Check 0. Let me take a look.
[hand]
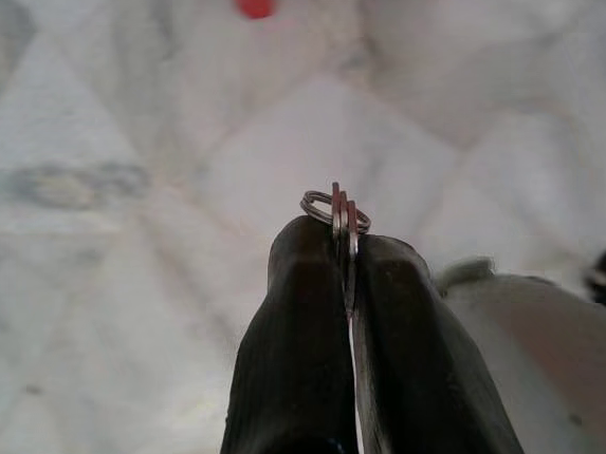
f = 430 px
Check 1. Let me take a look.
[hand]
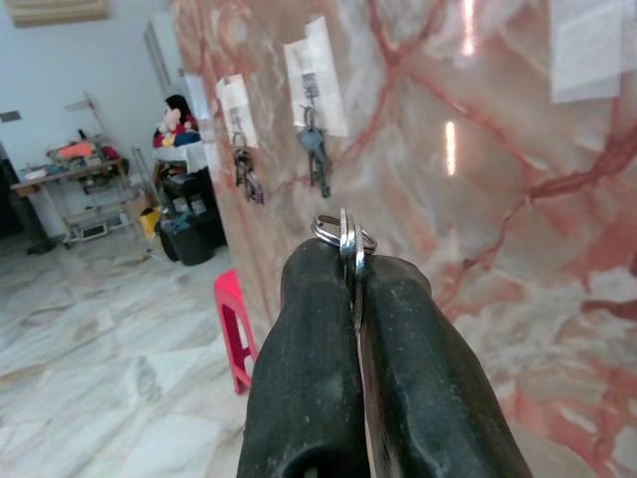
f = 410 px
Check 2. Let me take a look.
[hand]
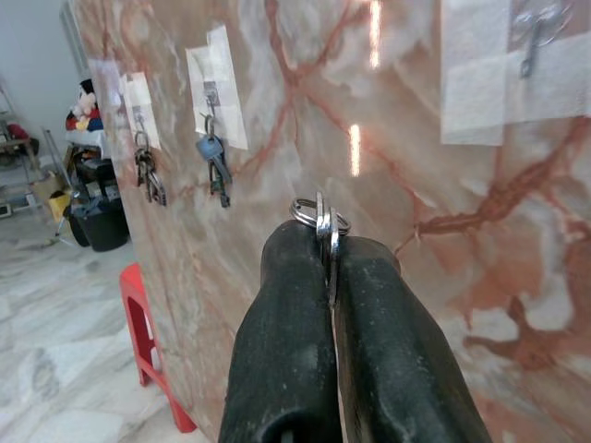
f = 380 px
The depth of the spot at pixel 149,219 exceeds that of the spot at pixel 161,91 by 174 mm.
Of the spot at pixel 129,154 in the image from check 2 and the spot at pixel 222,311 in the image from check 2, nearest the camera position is the spot at pixel 222,311 in the image from check 2.
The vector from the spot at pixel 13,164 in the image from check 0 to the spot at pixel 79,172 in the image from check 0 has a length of 152 mm.
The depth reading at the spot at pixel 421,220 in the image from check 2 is 234 mm.
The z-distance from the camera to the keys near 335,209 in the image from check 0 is 92 mm.
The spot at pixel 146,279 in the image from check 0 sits 710 mm from the camera.
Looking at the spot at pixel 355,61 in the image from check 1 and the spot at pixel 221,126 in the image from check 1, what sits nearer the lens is the spot at pixel 355,61 in the image from check 1.
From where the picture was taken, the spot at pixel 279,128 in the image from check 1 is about 502 mm away.
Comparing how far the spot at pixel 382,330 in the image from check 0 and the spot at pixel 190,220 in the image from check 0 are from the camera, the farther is the spot at pixel 190,220 in the image from check 0.
